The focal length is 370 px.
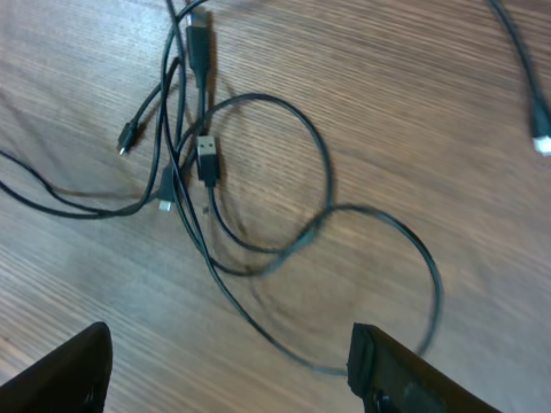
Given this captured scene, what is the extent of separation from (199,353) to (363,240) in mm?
151

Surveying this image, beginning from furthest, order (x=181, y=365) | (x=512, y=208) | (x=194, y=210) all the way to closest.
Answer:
(x=181, y=365) > (x=194, y=210) > (x=512, y=208)

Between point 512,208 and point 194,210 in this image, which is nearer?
point 512,208

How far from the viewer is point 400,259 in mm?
236

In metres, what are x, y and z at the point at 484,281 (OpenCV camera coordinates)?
(0.120, 0.043, 0.227)

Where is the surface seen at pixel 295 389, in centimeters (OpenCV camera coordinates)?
(1.4, 13.0, 26.6)

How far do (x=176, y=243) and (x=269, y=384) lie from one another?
0.123 metres

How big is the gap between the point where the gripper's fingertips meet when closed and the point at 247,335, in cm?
18.3

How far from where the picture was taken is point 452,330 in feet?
0.773

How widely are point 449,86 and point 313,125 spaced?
7.6 cm

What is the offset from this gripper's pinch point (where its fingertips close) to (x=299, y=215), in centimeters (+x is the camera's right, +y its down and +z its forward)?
(2.5, -2.9, 15.0)

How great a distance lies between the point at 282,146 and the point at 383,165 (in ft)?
0.203

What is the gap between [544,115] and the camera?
20.5 cm

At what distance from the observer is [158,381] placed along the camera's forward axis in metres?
0.293

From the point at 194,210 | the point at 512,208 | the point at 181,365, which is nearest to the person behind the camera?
the point at 512,208

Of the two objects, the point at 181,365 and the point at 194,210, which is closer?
the point at 194,210

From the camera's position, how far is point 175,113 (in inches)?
9.90

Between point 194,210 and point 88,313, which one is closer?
point 194,210

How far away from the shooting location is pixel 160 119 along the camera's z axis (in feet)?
0.821

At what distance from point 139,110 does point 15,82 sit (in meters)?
0.121

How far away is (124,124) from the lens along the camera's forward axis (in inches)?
10.29

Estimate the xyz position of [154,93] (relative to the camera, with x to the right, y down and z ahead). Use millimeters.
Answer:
(-84, -79, 251)

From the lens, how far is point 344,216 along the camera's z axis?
238 millimetres

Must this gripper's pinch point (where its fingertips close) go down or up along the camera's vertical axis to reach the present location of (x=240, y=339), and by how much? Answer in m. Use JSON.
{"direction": "down", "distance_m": 0.062}

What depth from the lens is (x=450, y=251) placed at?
22.9cm

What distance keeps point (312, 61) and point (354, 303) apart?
0.505ft

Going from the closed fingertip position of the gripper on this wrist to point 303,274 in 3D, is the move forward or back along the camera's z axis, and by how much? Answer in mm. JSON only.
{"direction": "forward", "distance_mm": 156}
